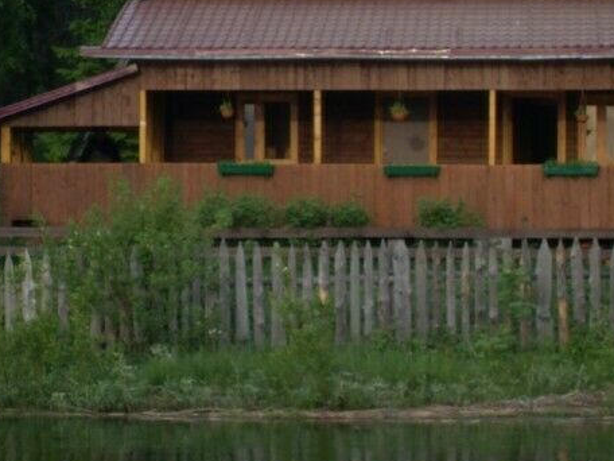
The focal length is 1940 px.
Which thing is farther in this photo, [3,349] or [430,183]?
[430,183]

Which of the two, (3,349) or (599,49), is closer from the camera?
(3,349)

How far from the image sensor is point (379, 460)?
15.9 m

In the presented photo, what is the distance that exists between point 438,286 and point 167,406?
4.18 meters

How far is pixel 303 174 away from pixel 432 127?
3.62m

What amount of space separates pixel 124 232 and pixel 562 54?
13899 millimetres

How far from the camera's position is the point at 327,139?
3793 cm

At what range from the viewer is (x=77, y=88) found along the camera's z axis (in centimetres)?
3616

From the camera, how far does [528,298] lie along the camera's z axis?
22392mm

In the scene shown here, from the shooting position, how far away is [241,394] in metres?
19.9

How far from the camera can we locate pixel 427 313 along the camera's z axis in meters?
22.5

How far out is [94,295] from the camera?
21.7 metres

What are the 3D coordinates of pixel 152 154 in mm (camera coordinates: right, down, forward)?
(-2928, -1444, 36723)

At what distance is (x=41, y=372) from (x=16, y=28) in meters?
33.9

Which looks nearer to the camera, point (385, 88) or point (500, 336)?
point (500, 336)

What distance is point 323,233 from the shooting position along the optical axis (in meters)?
33.6

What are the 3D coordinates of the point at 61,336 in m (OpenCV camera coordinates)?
(-2.73, 1.17, 21.56)

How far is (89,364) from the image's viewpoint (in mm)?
21004

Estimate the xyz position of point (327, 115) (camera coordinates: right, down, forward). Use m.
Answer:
(0.41, -2.26, 37.92)

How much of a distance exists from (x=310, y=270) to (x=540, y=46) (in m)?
13.2

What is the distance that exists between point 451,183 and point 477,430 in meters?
16.7
